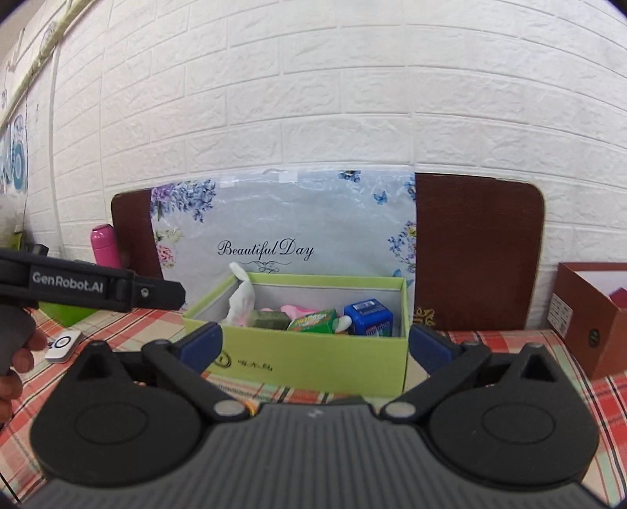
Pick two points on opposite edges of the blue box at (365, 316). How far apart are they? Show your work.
Physical size ≈ 6.0 cm
Edge pixels: (350, 316), (393, 318)
Apparent size = sqrt((393 - 350)^2 + (318 - 316)^2) = 43 px
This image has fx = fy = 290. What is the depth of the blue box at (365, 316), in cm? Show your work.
Depth = focal length * physical size / apparent size = 290 * 6.0 / 43 = 40.5 cm
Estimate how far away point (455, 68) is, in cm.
33.4
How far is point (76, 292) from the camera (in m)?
0.090
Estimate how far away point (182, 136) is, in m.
0.480
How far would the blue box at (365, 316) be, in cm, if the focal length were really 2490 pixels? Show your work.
Depth = focal length * physical size / apparent size = 2490 * 6.0 / 43 = 347.4 cm
